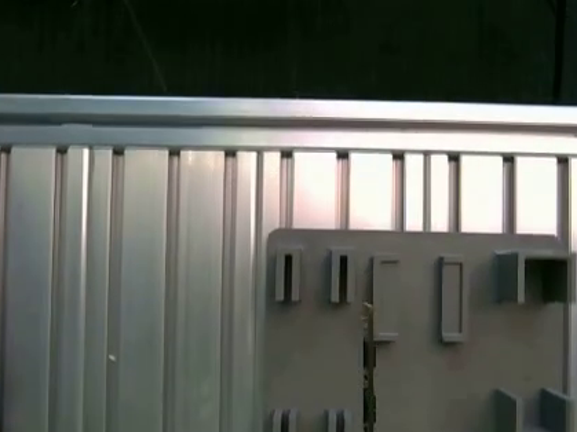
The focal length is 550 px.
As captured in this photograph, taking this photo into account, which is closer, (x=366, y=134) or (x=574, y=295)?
(x=574, y=295)

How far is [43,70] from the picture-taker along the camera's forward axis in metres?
1.22

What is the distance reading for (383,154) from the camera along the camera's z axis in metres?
0.39

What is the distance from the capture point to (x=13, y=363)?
382 mm

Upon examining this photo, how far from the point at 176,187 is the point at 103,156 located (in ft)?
0.18

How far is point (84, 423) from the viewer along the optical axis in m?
0.38

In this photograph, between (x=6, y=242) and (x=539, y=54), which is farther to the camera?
(x=539, y=54)

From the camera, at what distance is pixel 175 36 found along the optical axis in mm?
1220

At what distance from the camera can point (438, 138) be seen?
1.265 feet

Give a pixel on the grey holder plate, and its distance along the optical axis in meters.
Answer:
(424, 384), 0.358 meters

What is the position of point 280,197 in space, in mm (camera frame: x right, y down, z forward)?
(-5, -12, 388)

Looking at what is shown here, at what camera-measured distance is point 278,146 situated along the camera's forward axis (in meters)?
0.39

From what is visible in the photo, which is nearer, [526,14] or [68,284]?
[68,284]

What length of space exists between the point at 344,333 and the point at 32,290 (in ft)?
0.71

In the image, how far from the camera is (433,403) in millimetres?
357

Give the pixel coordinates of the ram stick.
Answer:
(369, 369)

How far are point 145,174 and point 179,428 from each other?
0.585 feet

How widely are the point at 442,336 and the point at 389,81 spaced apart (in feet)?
3.02

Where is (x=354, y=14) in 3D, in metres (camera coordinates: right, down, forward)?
(0.145, -0.433, 1.211)
